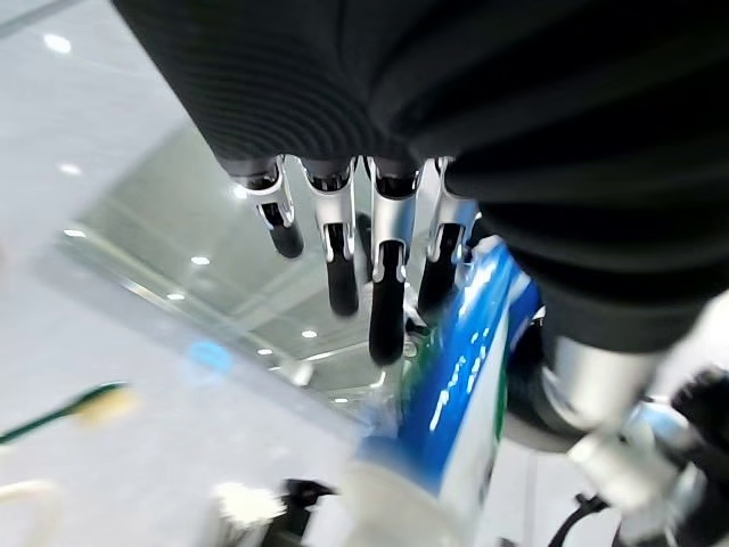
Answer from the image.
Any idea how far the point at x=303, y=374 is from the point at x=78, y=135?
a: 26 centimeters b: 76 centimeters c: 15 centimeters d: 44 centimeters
d
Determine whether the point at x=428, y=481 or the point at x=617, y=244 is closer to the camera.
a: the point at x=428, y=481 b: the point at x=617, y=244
b
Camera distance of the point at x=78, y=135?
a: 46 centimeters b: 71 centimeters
a
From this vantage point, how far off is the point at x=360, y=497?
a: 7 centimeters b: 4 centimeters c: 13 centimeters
c
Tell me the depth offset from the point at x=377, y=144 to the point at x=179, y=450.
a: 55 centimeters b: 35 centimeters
b
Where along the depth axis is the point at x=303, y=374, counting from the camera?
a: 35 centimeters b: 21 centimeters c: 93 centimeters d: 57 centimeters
d
